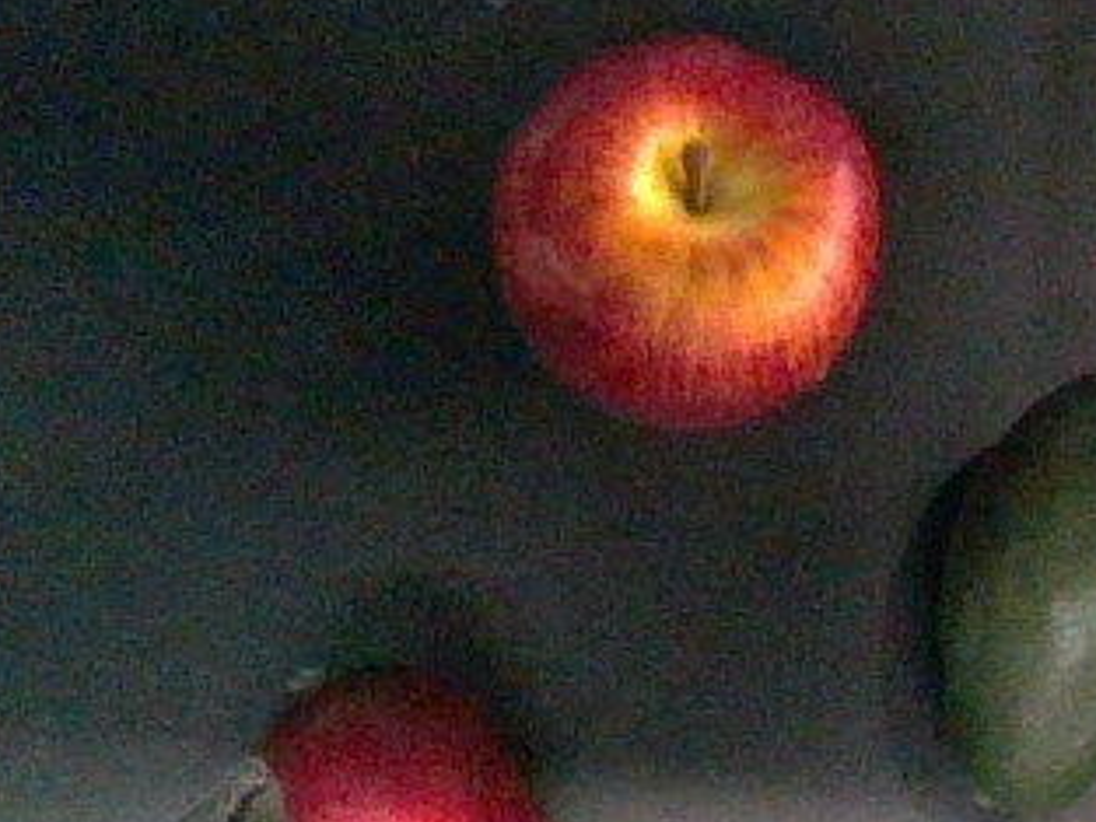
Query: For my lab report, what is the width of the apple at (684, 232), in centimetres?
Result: 8
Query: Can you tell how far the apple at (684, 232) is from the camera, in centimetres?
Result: 28
